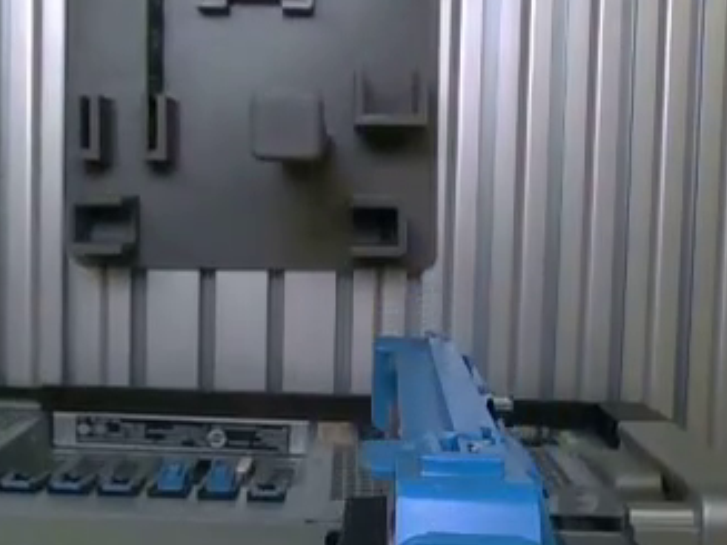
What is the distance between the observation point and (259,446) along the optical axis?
49.0 centimetres

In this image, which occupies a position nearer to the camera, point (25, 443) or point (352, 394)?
point (25, 443)

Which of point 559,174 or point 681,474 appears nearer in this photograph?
point 681,474

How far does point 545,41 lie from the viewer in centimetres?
50.4

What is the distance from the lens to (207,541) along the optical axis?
0.338 meters

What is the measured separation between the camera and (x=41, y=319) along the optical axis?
0.498m

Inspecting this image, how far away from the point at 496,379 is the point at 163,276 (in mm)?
200

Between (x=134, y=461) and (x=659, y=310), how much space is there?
0.306 metres

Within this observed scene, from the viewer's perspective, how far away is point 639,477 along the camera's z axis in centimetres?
38.9

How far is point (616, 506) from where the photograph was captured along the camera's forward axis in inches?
14.44

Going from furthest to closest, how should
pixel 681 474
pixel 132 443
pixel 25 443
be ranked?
pixel 132 443, pixel 25 443, pixel 681 474

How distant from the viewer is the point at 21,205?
1.620 ft

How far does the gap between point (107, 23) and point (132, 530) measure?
283mm

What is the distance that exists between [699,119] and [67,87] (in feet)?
1.182

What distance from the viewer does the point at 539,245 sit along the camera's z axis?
509 millimetres

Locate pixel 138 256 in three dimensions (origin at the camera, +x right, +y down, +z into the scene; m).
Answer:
(-0.126, -0.009, 0.494)

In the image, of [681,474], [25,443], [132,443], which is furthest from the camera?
[132,443]

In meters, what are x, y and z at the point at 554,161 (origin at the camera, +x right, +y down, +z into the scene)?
(0.110, -0.064, 0.507)

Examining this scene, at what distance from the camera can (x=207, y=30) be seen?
48.7cm

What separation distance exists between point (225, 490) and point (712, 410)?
0.304 metres

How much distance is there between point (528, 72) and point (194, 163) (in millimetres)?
197

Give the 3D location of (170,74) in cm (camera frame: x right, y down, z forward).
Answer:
(-10.7, -11.0, 48.8)
